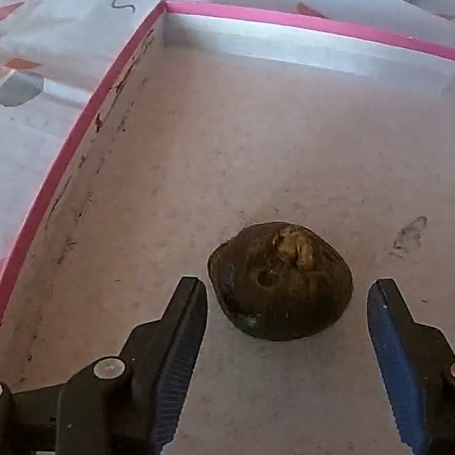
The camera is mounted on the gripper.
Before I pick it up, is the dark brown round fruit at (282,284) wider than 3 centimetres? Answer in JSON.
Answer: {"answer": true}
